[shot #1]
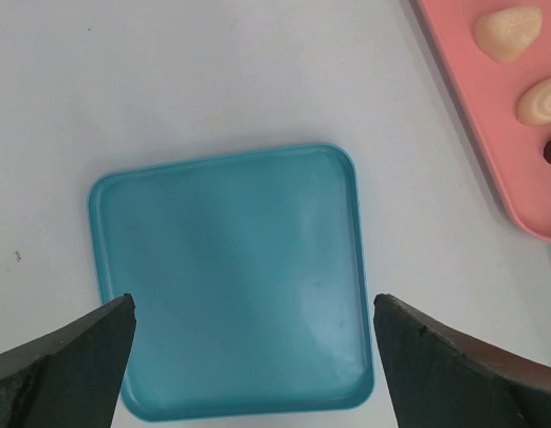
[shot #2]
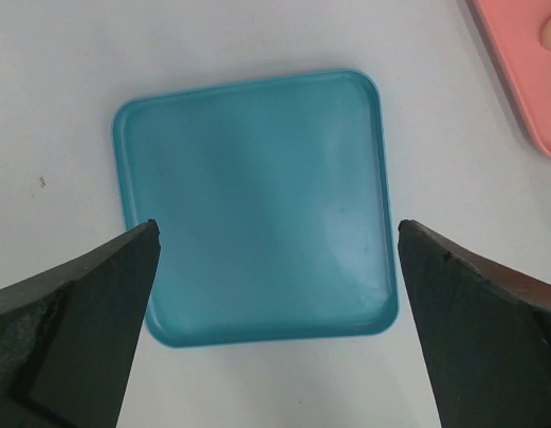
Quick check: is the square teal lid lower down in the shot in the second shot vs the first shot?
no

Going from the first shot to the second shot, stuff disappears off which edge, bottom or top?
top

